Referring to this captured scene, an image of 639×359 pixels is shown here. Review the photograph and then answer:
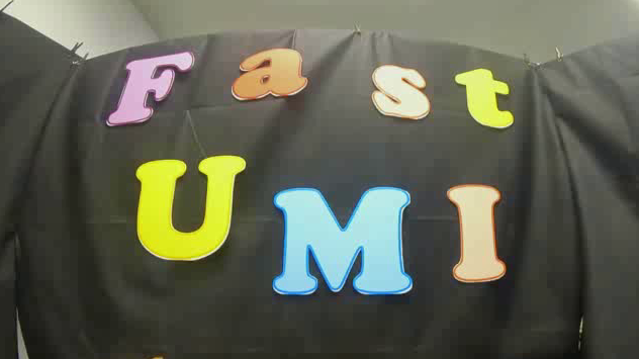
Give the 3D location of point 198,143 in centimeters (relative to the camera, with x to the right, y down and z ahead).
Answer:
(-32.8, -12.9, 85.1)

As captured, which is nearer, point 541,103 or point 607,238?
point 607,238

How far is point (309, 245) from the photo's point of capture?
762 mm

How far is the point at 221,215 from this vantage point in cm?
77.7

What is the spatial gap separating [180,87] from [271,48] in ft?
1.040

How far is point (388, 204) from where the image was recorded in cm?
80.5

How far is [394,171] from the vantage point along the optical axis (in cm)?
84.0

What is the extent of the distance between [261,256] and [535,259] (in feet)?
2.425

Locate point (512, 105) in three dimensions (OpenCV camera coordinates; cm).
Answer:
(62.6, -32.8, 93.9)

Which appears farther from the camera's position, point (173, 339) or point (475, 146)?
point (475, 146)

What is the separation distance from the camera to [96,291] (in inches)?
27.18

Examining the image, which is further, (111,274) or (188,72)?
(188,72)

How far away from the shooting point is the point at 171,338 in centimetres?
66.2

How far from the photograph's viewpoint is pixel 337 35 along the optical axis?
1.018m

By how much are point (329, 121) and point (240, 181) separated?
299mm

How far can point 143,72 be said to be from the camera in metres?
0.937

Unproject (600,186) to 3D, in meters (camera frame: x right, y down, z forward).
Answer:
(0.811, -0.043, 0.694)

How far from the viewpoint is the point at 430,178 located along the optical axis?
83.7 centimetres

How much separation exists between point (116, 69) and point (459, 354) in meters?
1.529

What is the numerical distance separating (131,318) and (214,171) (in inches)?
19.43

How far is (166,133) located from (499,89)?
1063 mm
